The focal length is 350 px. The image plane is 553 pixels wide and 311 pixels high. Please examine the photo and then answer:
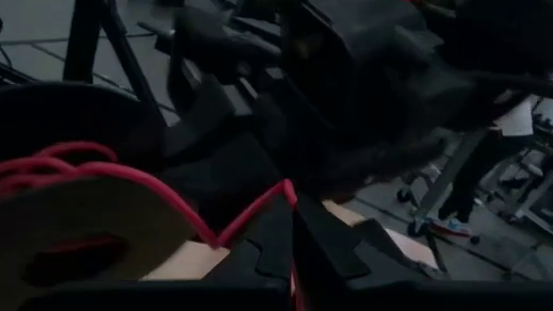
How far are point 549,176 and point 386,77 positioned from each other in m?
3.002

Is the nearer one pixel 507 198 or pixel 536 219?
pixel 536 219

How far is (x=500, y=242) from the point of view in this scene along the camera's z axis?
2.905 metres

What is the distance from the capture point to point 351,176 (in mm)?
158

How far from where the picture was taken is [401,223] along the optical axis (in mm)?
2495

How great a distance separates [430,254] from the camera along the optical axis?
0.714 metres

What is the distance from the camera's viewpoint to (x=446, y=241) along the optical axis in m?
2.568

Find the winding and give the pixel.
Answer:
(42,174)

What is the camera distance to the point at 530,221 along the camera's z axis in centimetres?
251.3

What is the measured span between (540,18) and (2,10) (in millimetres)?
3823

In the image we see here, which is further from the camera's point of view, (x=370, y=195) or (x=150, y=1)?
(x=150, y=1)

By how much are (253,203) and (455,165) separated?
2597 millimetres

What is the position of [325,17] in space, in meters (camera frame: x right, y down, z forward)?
(0.017, -0.047, 0.118)

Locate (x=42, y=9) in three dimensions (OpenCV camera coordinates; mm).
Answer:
(-2308, -1440, 3218)

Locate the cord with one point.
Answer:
(257, 208)

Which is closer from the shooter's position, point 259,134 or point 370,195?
point 259,134

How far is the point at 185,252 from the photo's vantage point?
0.454 meters

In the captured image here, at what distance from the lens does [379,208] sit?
2.554m

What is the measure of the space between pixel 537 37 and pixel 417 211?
2.622 metres
